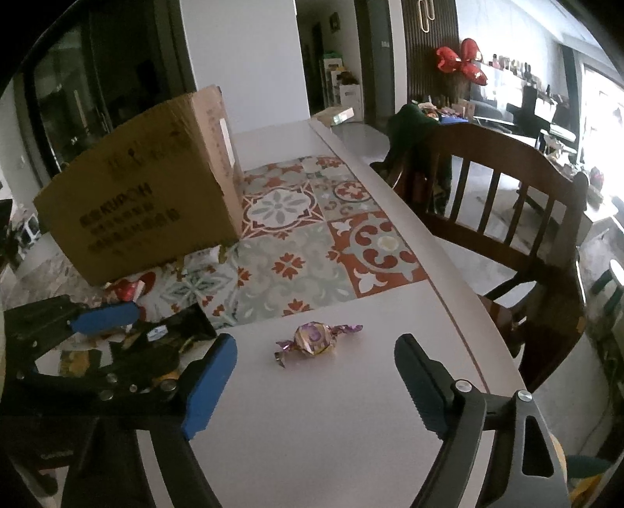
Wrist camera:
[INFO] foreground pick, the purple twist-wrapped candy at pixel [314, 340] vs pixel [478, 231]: The purple twist-wrapped candy at pixel [314, 340].
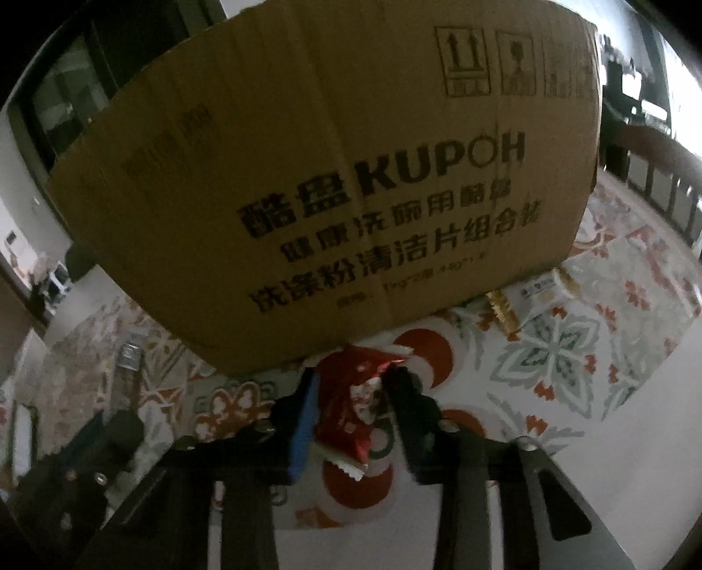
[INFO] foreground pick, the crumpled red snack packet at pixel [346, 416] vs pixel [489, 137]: Pixel [489, 137].
